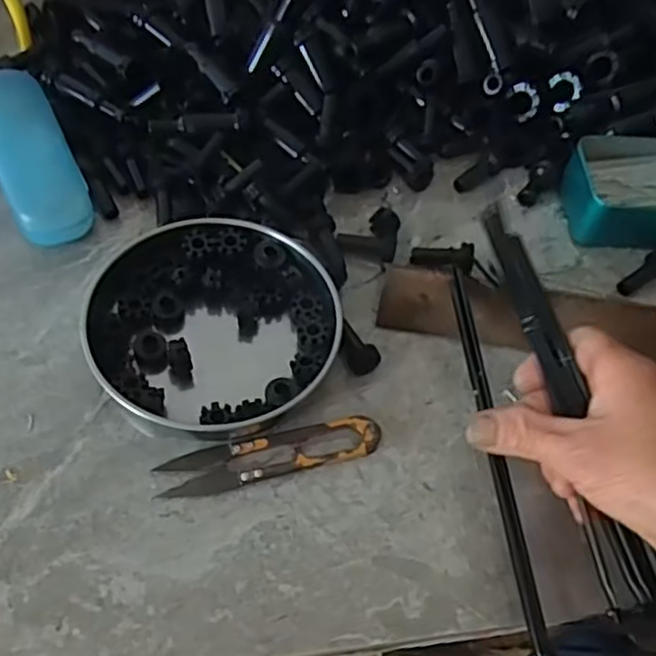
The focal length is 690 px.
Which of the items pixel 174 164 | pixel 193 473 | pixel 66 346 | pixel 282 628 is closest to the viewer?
pixel 282 628

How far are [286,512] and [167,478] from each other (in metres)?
0.065

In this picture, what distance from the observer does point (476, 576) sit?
1.101 ft

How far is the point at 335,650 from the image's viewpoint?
311mm

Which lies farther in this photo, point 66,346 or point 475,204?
point 475,204

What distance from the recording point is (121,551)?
325 mm

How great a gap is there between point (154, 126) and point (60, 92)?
77 mm

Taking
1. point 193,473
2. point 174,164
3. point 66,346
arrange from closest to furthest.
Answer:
point 193,473 → point 66,346 → point 174,164

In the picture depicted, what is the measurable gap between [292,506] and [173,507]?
0.061 meters

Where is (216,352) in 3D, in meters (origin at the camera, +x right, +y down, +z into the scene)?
(-0.068, 0.016, 0.417)

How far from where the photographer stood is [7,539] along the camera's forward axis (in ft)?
1.056

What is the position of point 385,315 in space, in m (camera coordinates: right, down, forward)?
(0.034, -0.006, 0.421)

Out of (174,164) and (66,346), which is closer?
(66,346)

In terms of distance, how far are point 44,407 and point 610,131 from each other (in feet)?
1.337

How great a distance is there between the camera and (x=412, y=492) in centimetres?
35.9

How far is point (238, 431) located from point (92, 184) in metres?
0.204

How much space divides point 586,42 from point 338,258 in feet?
0.834

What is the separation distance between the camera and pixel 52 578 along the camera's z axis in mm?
313

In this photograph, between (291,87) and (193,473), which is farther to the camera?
(291,87)

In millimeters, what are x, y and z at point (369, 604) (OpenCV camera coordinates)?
(20, 132, 322)

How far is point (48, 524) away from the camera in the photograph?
32.9cm

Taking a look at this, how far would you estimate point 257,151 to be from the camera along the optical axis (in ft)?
1.631

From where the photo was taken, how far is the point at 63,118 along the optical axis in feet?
1.580
